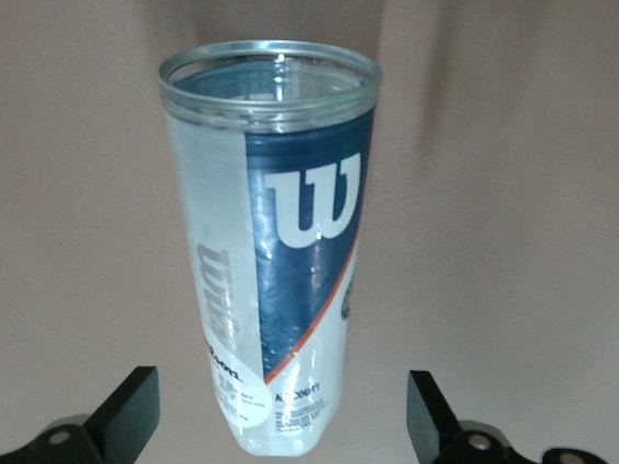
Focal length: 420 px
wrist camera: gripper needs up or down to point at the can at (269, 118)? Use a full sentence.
To point straight at the can at (269, 118), the robot's hand shifts in its camera picture up.

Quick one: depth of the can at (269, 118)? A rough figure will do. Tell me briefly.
The depth at the can at (269, 118) is 0.12m.

